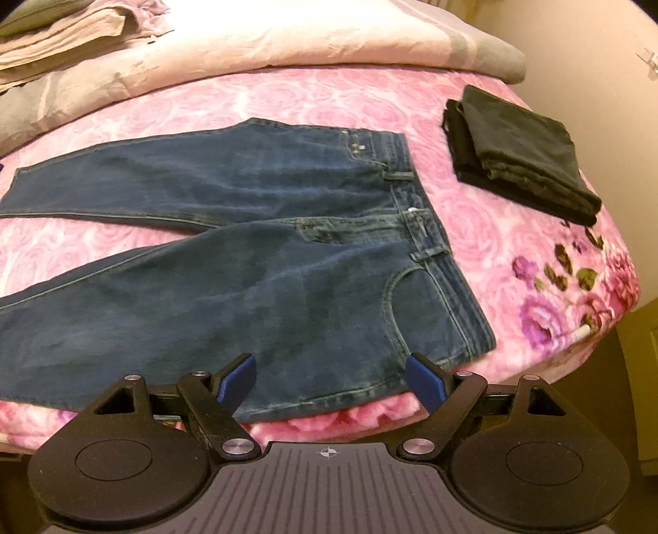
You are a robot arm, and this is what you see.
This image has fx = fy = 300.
Question: Does the jeans at column 247, row 279 lie beyond 0.19 meters of the camera?
Answer: Yes

Question: Which is the far one, the pink rose-patterned blanket at column 288, row 99 or the folded black garment at column 522, row 152? Tell me briefly.
Answer: The pink rose-patterned blanket, I'd say.

Question: The spot at pixel column 135, row 100 or the spot at pixel column 141, row 357: which one is farther away from the camera? Tell me briefly.
Answer: That would be the spot at pixel column 135, row 100.

Question: Say how far the jeans at column 247, row 279 is from the spot at pixel column 265, row 173. In m, please. Tell me briefly.
Answer: It comes to 0.171 meters.

Question: What is the depth value of the spot at pixel column 351, row 120 in m? Tell me briefly.
Answer: Estimated at 0.503 meters.

Question: Camera-to-spot at pixel column 265, row 173 range in m? Tell me briefly.
Answer: 0.411 meters, roughly.

